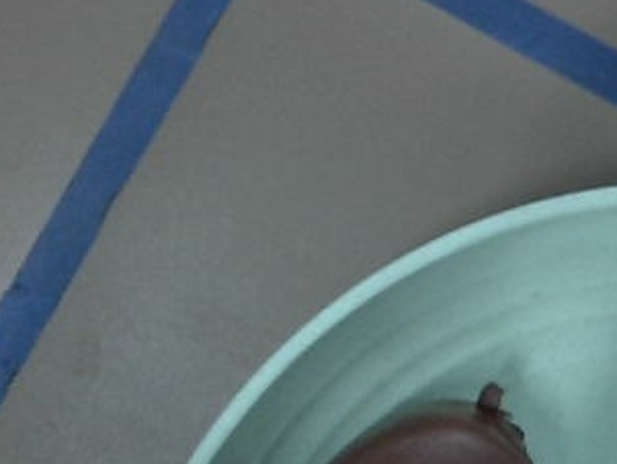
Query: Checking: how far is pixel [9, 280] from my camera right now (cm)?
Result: 19.2 cm
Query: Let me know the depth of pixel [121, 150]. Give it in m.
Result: 0.191 m
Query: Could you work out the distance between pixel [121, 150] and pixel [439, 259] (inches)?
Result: 2.8 in
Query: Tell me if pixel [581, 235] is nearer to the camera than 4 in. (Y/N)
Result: N
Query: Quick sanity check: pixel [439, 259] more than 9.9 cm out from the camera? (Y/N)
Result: Y
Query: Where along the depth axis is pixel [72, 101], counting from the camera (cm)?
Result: 19.2 cm
